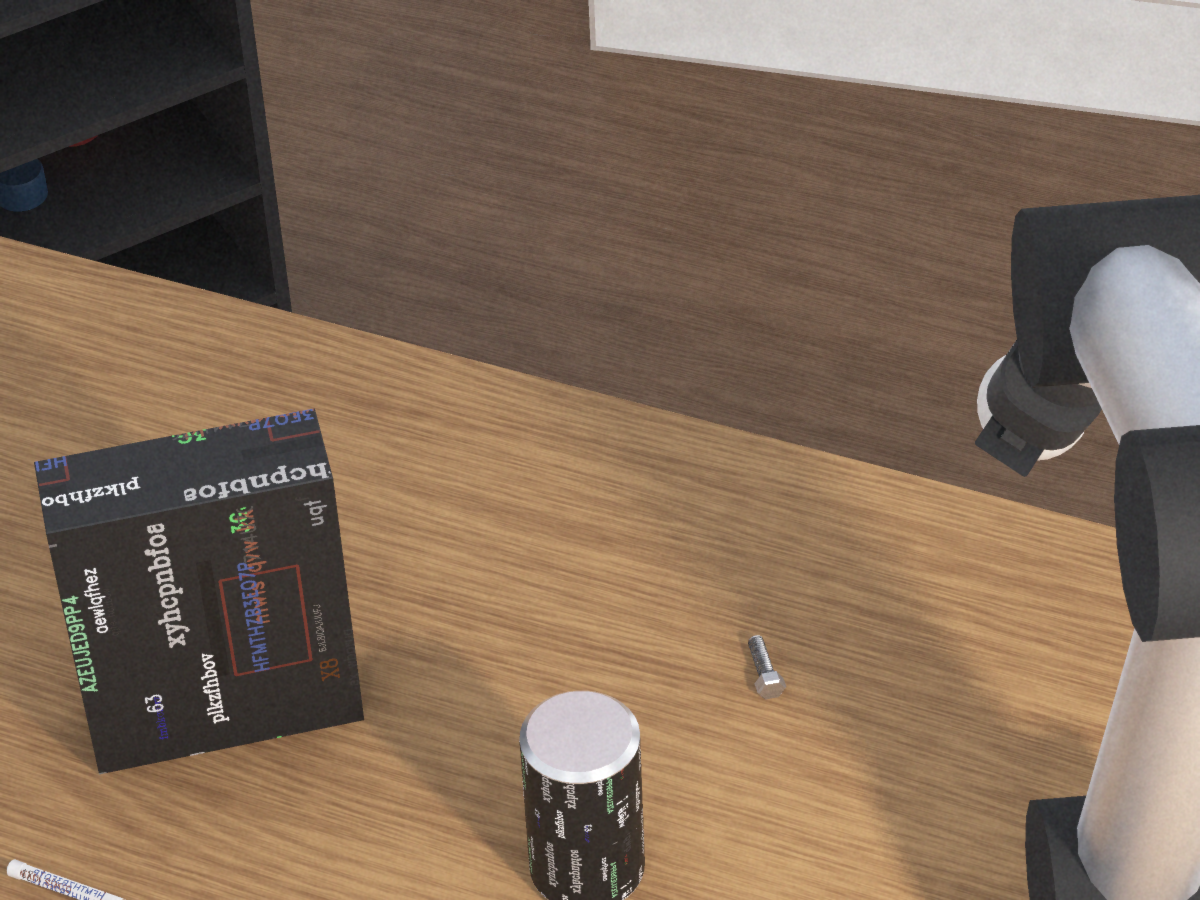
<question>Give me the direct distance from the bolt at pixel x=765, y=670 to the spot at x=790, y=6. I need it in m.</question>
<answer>1.80 meters</answer>
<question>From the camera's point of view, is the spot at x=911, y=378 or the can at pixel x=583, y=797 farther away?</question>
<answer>the spot at x=911, y=378</answer>
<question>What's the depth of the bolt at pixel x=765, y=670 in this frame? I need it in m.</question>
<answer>1.96 meters</answer>
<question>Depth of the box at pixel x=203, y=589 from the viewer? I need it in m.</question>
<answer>1.85 meters</answer>
